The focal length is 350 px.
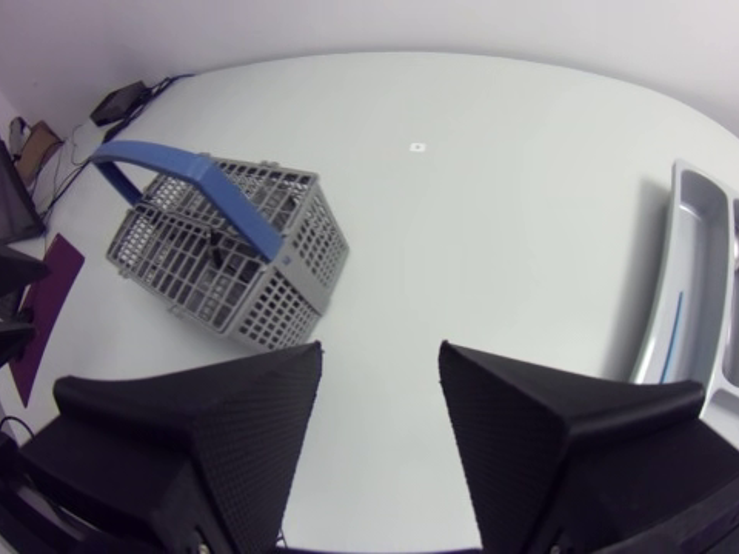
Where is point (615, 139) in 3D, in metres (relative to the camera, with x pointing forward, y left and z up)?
(0.365, -0.335, 0.185)

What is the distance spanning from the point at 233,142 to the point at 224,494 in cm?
58.3

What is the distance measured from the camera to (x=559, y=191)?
1.151 feet

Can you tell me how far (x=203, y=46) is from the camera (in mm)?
663

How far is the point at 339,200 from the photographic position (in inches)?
16.24

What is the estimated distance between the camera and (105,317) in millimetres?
428

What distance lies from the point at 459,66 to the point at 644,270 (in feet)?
1.406

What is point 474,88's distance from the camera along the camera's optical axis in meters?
0.461

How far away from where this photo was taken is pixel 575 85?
0.427 m

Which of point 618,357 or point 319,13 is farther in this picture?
point 319,13

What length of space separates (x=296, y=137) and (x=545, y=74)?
418 millimetres

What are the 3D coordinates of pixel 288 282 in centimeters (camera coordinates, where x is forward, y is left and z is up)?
(27.3, 6.4, -0.5)

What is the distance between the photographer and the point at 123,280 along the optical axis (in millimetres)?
450

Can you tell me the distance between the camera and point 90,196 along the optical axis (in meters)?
0.615

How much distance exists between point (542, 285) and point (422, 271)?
12.1cm

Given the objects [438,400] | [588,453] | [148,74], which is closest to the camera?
[588,453]

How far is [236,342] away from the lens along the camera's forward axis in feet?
1.180

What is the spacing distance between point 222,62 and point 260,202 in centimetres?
69.6

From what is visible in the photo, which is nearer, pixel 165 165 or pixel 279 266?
pixel 165 165

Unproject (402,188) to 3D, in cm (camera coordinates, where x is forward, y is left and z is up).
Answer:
(40.0, -3.8, 10.4)

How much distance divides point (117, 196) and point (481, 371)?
74.9 centimetres

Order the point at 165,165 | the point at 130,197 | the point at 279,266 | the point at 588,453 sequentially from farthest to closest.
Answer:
the point at 130,197, the point at 279,266, the point at 165,165, the point at 588,453

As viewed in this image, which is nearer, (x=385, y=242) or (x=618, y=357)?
(x=618, y=357)
